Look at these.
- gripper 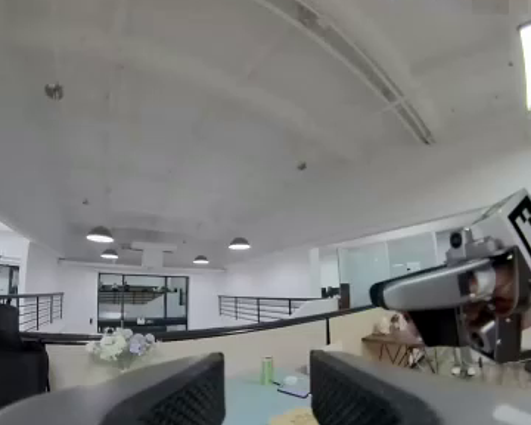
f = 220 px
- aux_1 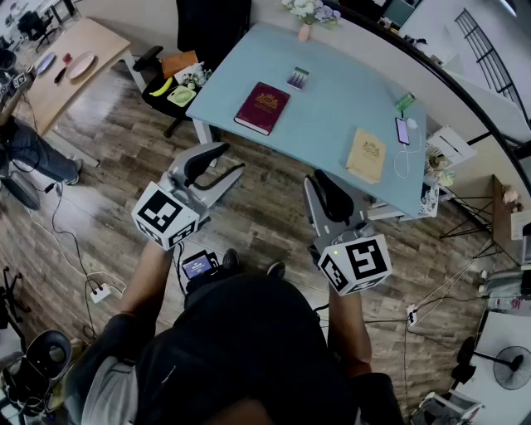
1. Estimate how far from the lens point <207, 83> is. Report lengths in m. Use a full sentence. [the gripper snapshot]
By my estimate, point <207, 83> is 2.48 m from the camera.
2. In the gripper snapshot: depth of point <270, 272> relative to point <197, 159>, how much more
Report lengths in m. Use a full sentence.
Along the optical axis, point <270, 272> lies beyond point <197, 159> by 2.19 m.
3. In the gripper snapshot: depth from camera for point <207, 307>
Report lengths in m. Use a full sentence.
The distance between the lens and point <207, 307> is 6.13 m.
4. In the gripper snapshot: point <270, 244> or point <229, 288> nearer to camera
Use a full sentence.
For point <270, 244> versus point <229, 288>, closer to the camera is point <270, 244>.
